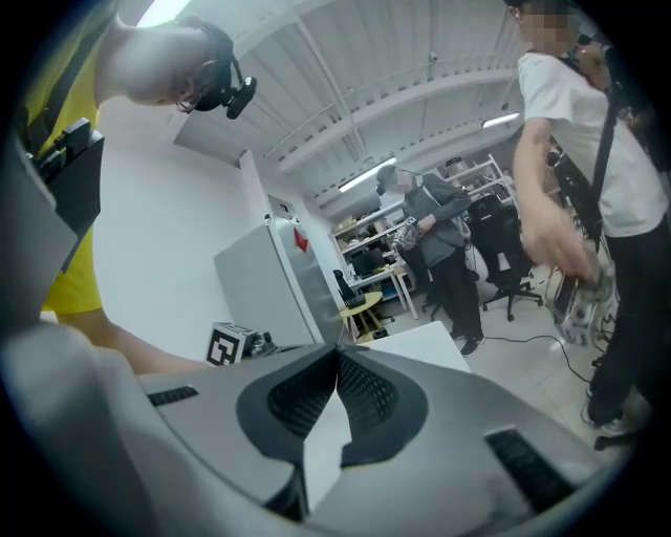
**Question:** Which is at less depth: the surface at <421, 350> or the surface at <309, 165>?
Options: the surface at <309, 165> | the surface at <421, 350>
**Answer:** the surface at <421, 350>

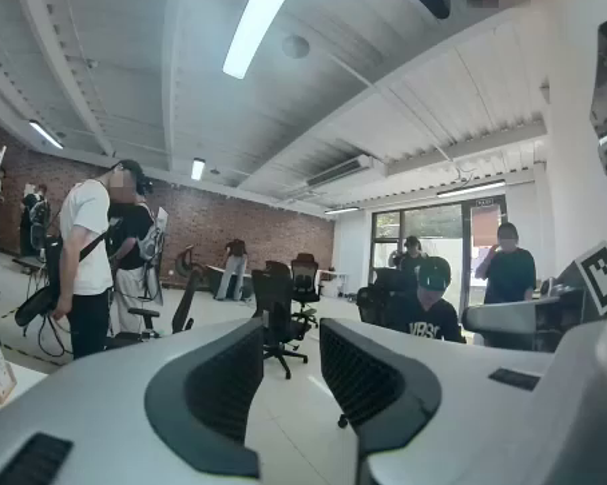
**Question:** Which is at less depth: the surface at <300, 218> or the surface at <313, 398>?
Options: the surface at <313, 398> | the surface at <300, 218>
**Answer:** the surface at <313, 398>

